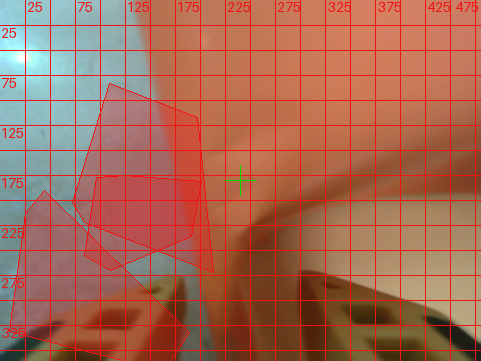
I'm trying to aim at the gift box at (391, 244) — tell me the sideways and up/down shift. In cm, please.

5.8 right, 0.0 up

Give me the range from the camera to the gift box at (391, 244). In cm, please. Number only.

11.2

